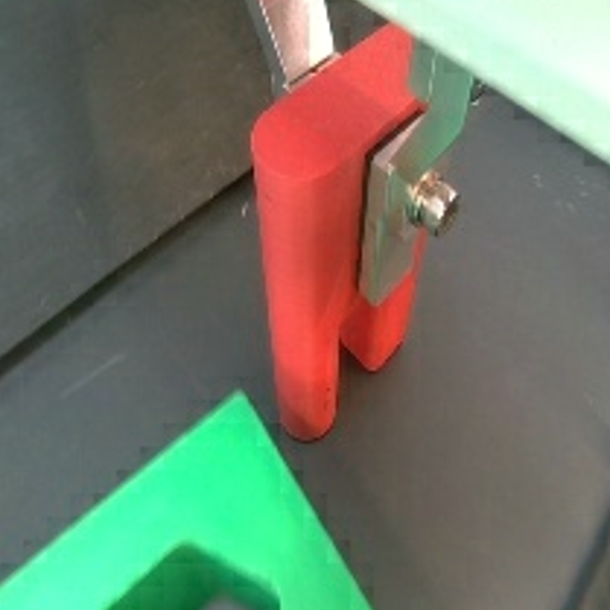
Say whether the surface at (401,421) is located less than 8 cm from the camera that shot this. no
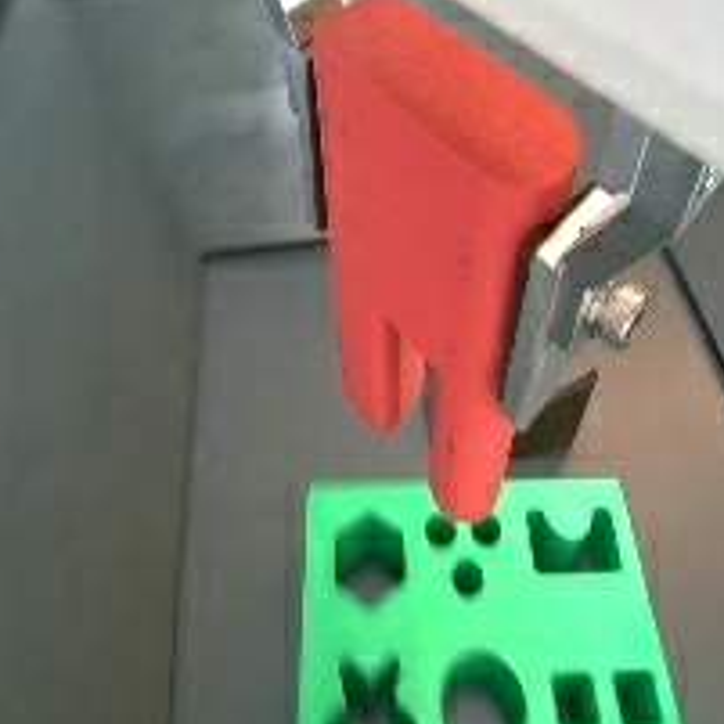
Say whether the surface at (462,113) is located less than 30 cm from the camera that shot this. yes
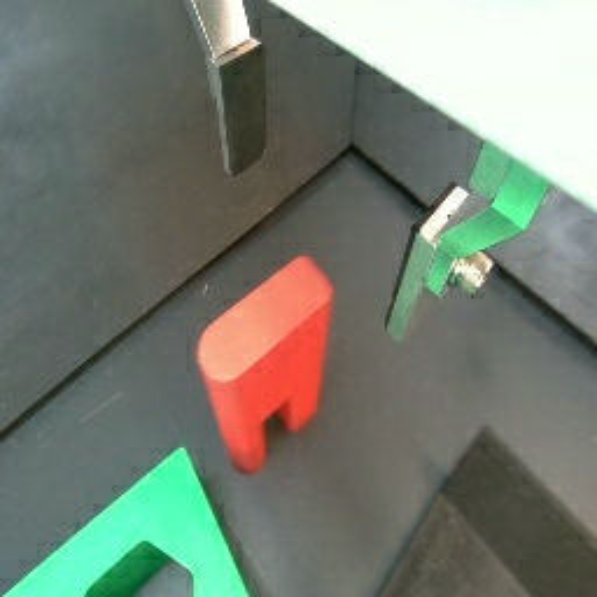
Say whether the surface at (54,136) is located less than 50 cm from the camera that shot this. yes
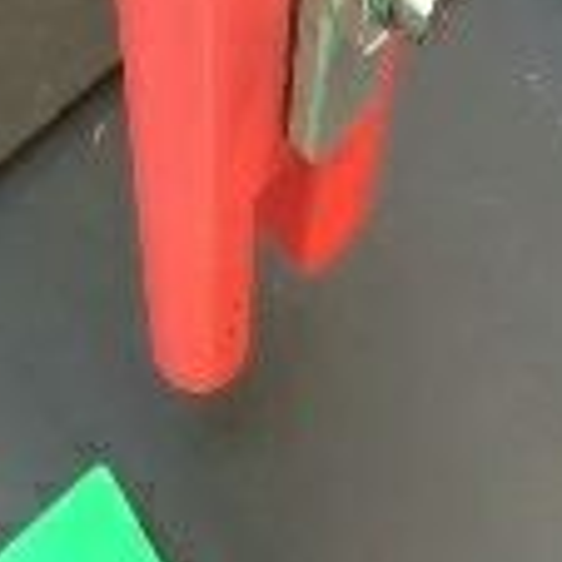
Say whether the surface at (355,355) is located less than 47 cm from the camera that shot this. yes
